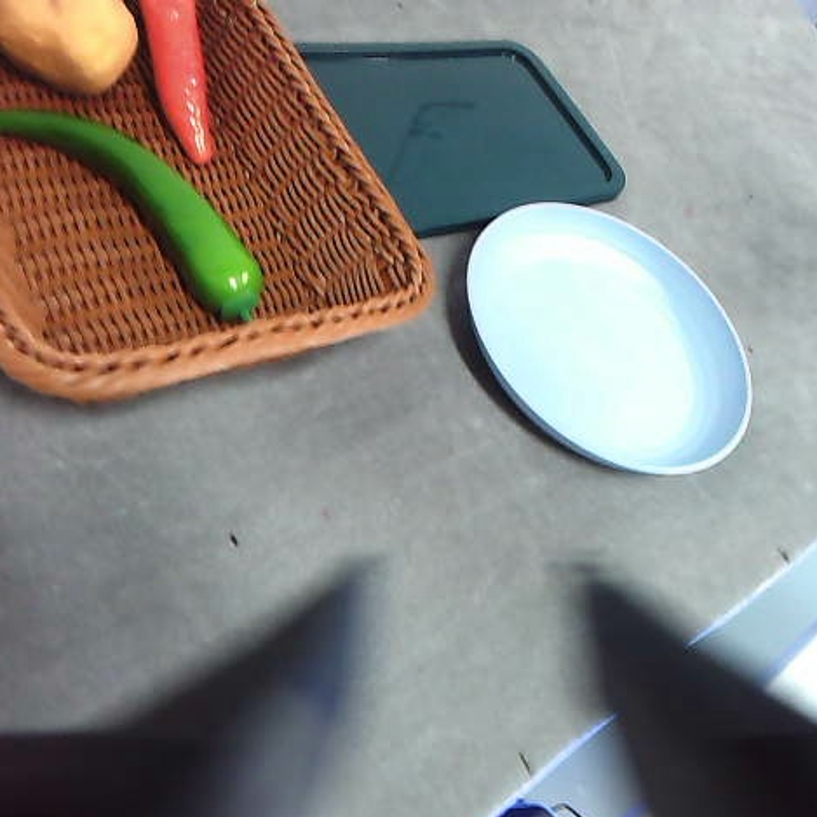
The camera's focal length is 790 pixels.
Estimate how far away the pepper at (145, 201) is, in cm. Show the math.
True span ≈ 14.5 cm
Opposite edges: (34, 110), (260, 296)
Apparent span = sqrt((260 - 34)^2 + (296 - 110)^2) = 293 px
Depth = focal length * true span / apparent span = 790 * 14.5 / 293 = 39.1 cm
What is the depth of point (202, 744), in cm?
6.5
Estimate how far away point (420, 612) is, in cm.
35.8
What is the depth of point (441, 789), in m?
0.323
